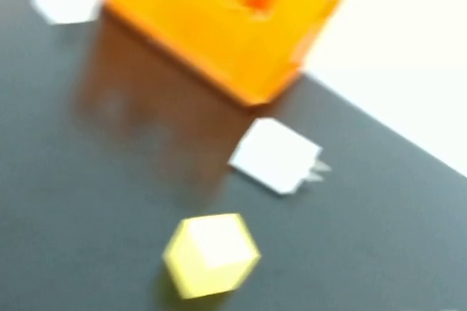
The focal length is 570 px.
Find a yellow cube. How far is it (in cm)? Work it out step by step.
Position in the image: (210, 253)
Edge pixels: (204, 217), (218, 292)
Size in pixels = √((218 - 204)² + (292 - 217)²) = 76 px
Physical size ≈ 4.9 cm
Distance = focal length · physical size / size in pixels = 570 · 4.9 / 76 = 36.8 cm
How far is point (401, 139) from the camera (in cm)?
60.2
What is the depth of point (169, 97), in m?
0.494
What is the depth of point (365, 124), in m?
0.595
